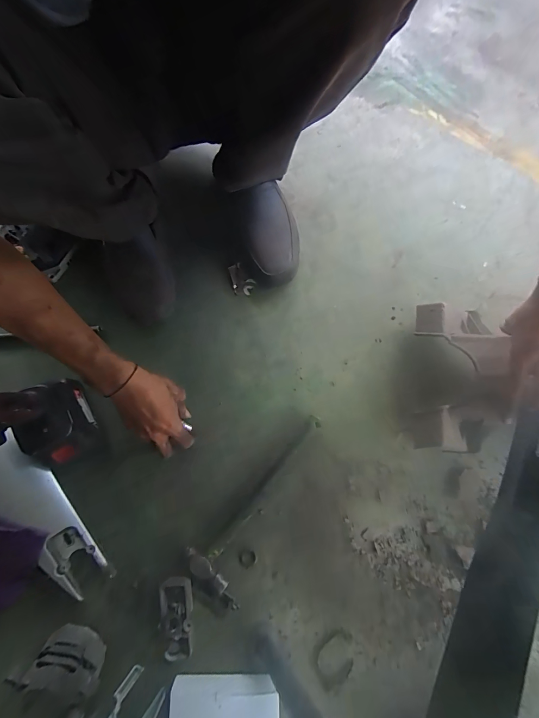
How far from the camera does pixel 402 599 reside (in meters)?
0.46

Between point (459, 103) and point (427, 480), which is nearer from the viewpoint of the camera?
point (427, 480)

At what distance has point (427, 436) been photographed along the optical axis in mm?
440

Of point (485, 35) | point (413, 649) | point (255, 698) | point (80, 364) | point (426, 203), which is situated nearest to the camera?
point (80, 364)

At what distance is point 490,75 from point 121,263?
818 millimetres

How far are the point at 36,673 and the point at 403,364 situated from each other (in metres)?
0.65

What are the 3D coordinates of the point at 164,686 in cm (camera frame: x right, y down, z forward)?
(-14.0, 43.7, 41.8)

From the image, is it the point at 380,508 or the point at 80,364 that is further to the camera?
the point at 380,508

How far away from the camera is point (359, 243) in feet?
1.86

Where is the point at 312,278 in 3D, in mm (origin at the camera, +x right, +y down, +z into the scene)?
(76, -143, 555)

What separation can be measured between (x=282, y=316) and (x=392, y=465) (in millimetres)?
298

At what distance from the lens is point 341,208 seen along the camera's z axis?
57.6 cm

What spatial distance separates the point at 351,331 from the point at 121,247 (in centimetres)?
39.8

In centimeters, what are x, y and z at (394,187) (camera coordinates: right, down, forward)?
(23.4, -32.2, 58.7)

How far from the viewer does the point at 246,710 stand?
40.3 cm

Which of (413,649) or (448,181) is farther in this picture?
(448,181)

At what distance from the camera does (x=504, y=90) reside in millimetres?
633

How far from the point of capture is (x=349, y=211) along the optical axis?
575 millimetres

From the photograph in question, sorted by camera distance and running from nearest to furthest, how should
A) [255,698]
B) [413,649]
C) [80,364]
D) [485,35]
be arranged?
[80,364], [255,698], [413,649], [485,35]

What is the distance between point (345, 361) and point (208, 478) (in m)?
0.29

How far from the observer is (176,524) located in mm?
470

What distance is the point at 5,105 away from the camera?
179 mm

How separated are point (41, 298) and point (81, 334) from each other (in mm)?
54
